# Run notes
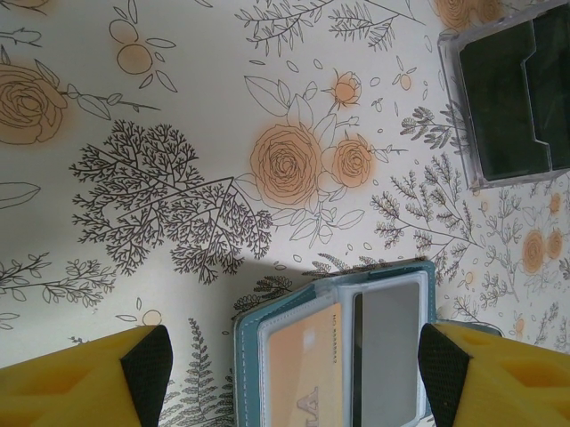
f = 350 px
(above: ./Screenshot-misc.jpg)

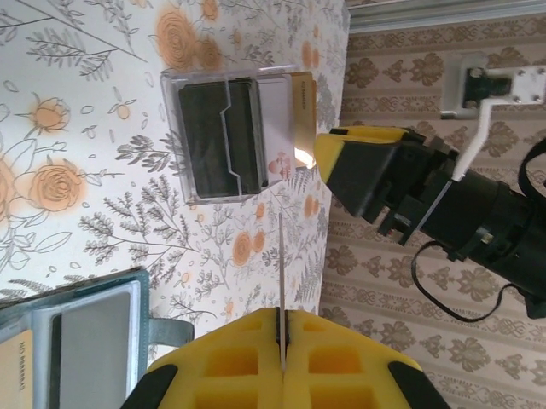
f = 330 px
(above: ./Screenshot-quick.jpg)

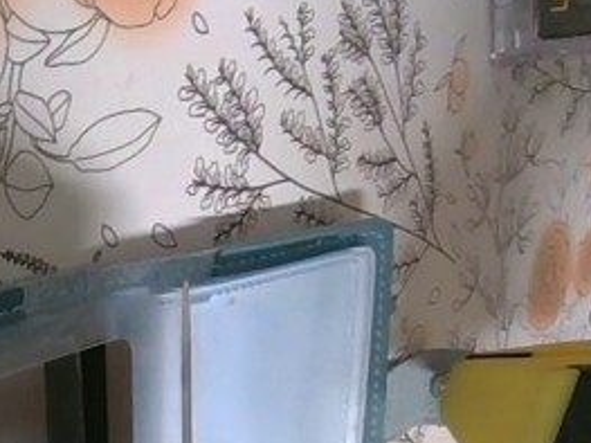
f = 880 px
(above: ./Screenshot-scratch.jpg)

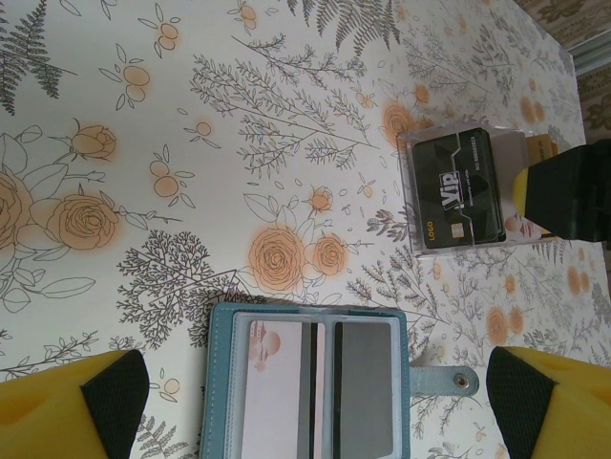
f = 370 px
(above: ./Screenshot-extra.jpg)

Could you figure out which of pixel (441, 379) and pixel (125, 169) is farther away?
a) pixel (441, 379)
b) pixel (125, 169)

a)

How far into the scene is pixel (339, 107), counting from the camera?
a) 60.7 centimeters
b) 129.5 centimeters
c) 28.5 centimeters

c)

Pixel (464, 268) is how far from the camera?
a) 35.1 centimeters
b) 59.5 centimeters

a)

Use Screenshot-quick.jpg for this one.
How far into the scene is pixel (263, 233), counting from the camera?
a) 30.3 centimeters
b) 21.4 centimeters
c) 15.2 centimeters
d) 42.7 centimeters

d)

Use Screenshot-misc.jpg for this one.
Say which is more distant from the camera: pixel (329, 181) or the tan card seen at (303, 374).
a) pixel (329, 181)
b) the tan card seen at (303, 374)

a)

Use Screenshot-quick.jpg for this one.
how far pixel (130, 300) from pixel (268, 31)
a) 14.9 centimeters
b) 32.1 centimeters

b)

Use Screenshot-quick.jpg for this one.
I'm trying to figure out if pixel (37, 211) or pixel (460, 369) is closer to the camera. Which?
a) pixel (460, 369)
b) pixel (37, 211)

b)

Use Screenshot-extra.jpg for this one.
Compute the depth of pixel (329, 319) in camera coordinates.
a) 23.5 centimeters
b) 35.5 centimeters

a)

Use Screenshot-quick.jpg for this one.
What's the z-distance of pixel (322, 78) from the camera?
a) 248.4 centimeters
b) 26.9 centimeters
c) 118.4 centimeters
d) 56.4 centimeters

d)

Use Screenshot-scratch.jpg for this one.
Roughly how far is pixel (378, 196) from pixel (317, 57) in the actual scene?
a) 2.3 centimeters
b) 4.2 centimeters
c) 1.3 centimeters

b)

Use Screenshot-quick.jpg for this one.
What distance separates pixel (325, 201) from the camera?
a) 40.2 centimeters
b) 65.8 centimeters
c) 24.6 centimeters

b)

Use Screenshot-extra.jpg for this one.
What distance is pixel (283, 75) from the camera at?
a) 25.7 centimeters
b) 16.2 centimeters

a)

